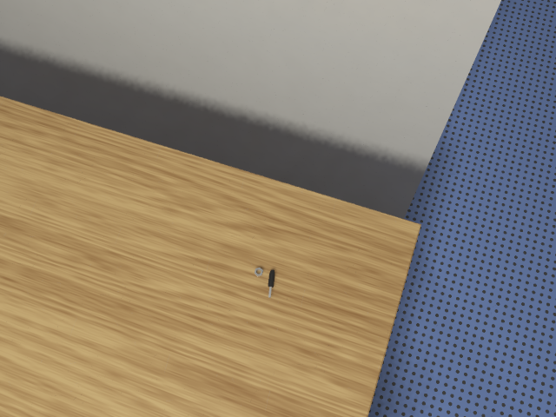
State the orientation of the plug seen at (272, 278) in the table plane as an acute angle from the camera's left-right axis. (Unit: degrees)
84

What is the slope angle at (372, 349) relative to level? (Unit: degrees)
0

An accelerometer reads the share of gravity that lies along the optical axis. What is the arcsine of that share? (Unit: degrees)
67

